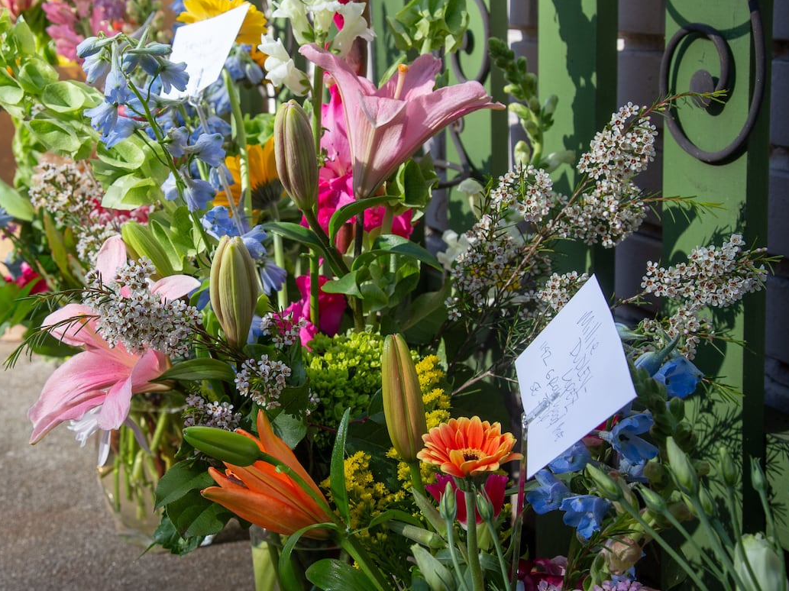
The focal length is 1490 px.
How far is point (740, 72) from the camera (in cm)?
97.2
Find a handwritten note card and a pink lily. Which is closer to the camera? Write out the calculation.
Handwritten note card: pixel (573, 376), depth ≈ 83.6 cm
Pink lily: pixel (99, 364), depth ≈ 100.1 cm
Depths: 83.6 < 100.1
Closer to the camera: handwritten note card
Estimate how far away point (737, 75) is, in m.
0.97
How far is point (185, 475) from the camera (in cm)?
98.8
